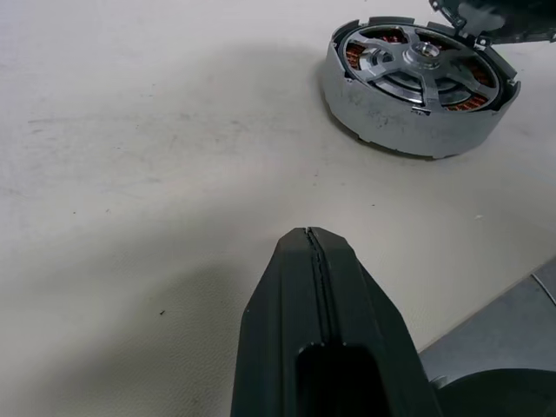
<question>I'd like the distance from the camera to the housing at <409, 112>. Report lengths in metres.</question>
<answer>Roughly 0.151 m from the viewpoint.</answer>
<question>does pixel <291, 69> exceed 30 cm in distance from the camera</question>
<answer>no</answer>
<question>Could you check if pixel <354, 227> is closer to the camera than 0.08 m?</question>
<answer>no</answer>
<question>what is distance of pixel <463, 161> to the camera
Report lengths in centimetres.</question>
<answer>I'd say 17.1 cm.</answer>
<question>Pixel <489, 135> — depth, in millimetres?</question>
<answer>185 mm, roughly.</answer>
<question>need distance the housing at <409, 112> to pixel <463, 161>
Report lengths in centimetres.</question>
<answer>Straight line: 4.5 cm.</answer>
